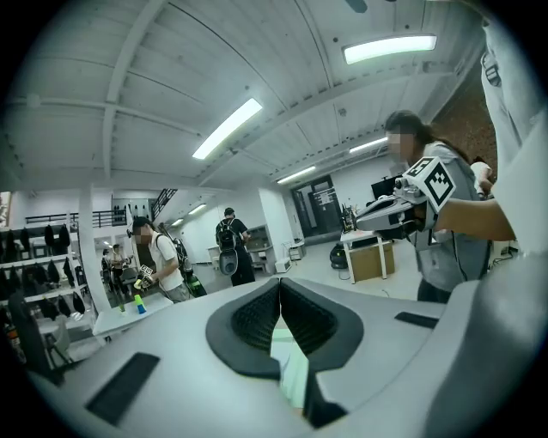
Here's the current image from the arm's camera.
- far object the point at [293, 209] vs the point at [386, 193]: point at [293, 209]
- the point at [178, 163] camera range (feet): 6.9
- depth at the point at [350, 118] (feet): 6.5
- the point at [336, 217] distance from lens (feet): 15.8
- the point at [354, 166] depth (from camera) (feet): 13.8
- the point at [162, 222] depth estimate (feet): 15.3
